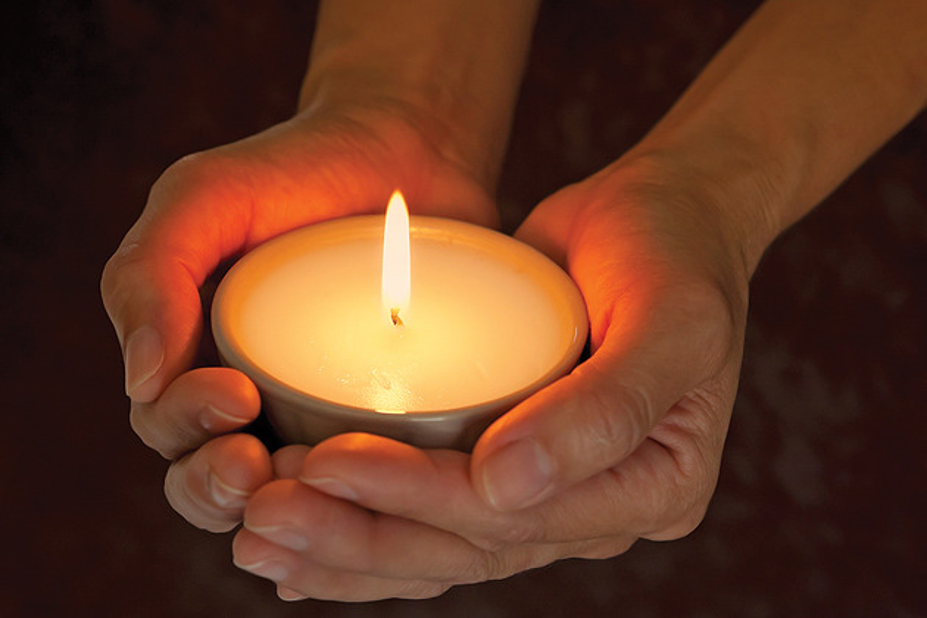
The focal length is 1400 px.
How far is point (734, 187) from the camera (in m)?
0.451
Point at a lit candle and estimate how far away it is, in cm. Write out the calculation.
Position in the image: (396, 325)
Opposite edges: (214, 328), (584, 325)
Size in the image = √((584 − 214)² + (328 − 325)²) = 370 px
True size ≈ 10.2 cm
Depth = focal length × true size ÷ size in the image = 1400 × 10.2 ÷ 370 = 38.6 cm
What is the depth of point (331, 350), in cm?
37.9
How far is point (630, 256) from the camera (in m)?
0.392
